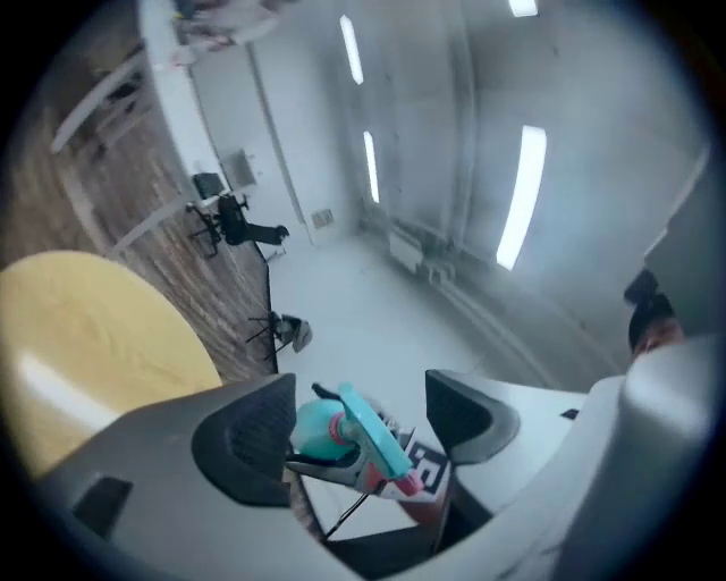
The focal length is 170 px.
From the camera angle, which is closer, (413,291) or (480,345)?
(480,345)

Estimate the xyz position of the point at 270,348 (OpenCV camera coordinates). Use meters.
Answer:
(-1.693, 1.099, 2.751)

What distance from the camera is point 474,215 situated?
2.390 meters

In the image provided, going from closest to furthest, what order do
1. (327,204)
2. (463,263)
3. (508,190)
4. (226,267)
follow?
(508,190), (226,267), (463,263), (327,204)

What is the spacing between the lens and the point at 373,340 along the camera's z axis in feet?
8.943

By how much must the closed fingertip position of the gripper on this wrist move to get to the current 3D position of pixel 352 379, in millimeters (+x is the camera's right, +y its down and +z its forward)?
(-196, 1291, 2214)

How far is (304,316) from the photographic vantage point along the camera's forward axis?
3266mm

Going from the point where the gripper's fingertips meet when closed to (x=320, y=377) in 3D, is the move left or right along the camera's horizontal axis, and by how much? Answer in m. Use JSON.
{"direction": "left", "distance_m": 0.684}

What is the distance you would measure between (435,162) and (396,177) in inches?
45.16

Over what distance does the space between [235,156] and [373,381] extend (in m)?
5.194

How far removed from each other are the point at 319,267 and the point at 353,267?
35.92 inches

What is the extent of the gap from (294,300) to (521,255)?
14.101ft

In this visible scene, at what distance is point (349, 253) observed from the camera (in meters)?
4.593

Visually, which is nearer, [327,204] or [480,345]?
[480,345]

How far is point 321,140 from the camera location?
11.049ft

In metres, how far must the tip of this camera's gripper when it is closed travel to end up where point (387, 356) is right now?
2.623

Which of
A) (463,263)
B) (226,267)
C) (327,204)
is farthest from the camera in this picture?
(327,204)

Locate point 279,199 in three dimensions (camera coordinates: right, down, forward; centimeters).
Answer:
(-217.1, -225.7, 381.5)

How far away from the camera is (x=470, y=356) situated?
227.9 centimetres

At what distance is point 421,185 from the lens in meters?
3.050

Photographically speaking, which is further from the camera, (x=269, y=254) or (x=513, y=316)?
(x=269, y=254)

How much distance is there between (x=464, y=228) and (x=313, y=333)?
3.192 metres

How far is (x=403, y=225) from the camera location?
3335mm

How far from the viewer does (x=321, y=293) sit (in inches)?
144.06

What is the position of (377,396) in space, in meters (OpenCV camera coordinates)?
(0.165, 1.491, 2.111)

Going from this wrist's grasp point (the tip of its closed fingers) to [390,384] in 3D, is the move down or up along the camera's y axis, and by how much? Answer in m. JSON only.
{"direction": "down", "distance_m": 1.303}

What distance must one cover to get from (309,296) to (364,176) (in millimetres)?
3454
